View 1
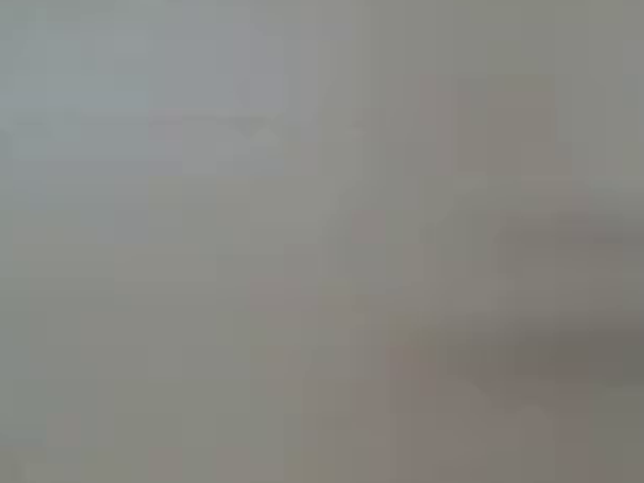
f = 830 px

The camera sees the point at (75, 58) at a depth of sixty-one centimetres.
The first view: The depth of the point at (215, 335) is sixty-two centimetres.
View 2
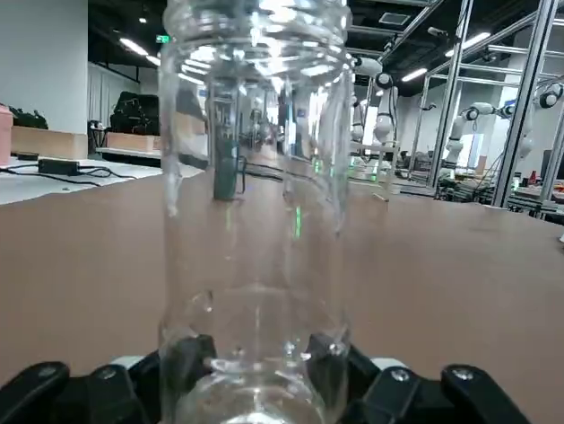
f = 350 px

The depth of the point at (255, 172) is eight centimetres.
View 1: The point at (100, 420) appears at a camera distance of sixty-four centimetres.
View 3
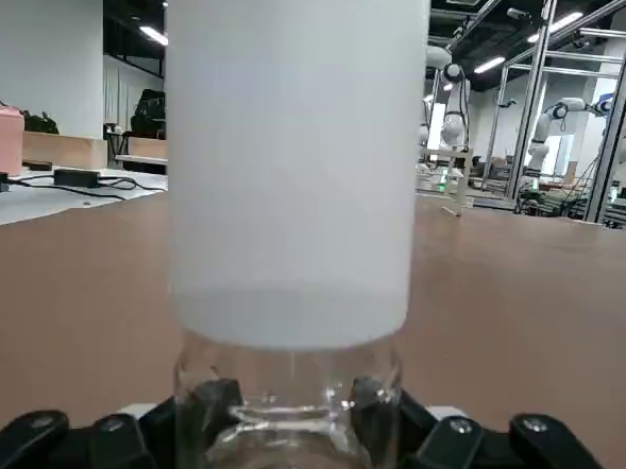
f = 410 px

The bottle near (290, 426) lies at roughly nine centimetres from the camera.
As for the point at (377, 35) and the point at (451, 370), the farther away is the point at (451, 370).
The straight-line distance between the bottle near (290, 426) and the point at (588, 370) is twenty-seven centimetres.
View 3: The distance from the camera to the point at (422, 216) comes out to ninety-eight centimetres.
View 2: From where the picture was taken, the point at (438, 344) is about twenty-five centimetres away.
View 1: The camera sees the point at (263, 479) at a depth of sixty-three centimetres.
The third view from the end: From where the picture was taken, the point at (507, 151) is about fifty-nine centimetres away.
